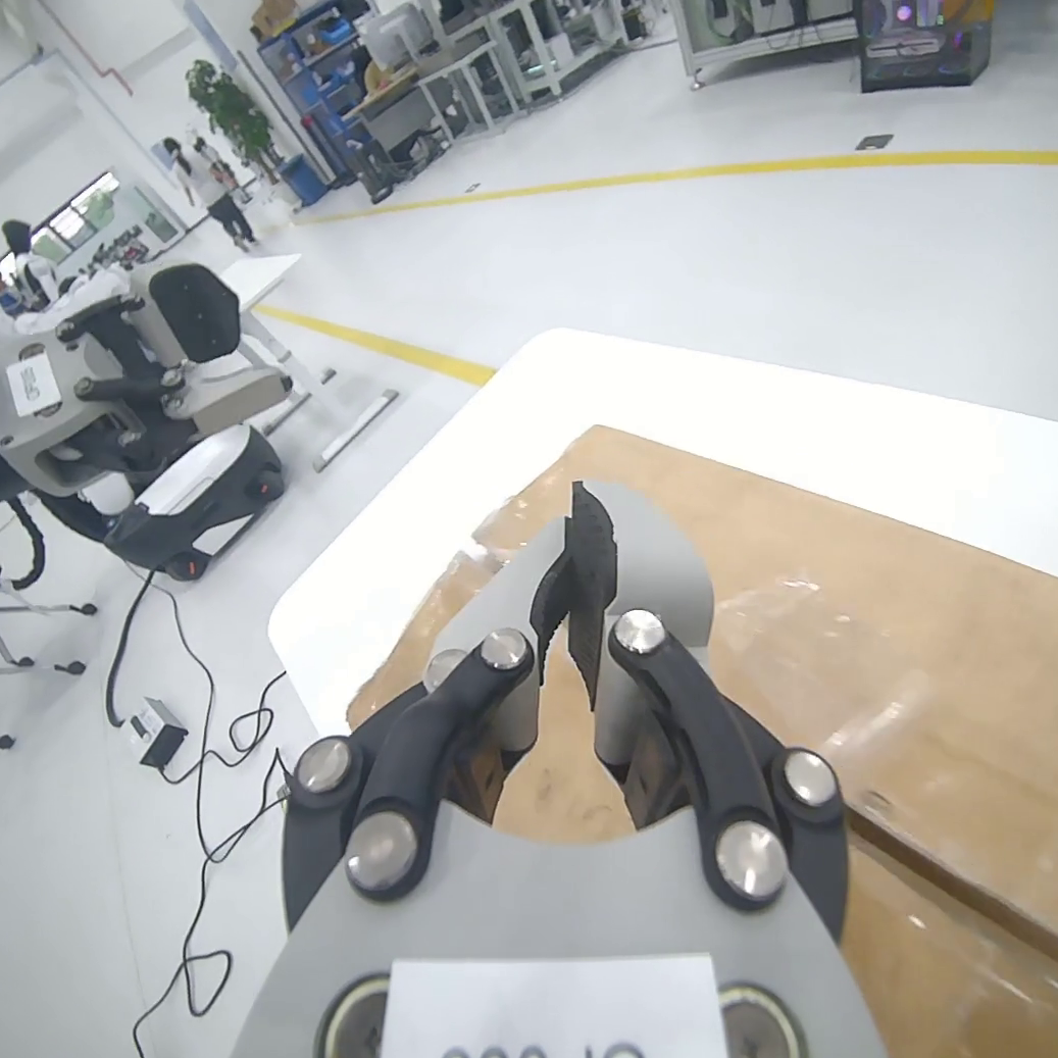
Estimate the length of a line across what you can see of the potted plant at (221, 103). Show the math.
Actual span ≈ 106.8 cm
Edges: (189, 69), (278, 162)
Span in pixels = √((278 - 189)² + (162 - 69)²) = 129 px
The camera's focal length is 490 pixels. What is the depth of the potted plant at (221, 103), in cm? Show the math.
Depth = focal length × actual span / span in pixels = 490 × 106.8 / 129 = 405.7 cm
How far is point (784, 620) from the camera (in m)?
0.203
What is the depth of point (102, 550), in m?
2.373
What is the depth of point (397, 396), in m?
2.079
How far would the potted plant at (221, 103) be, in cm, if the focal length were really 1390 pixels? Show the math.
Depth = focal length × actual span / span in pixels = 1390 × 106.8 / 129 = 1150.8 cm
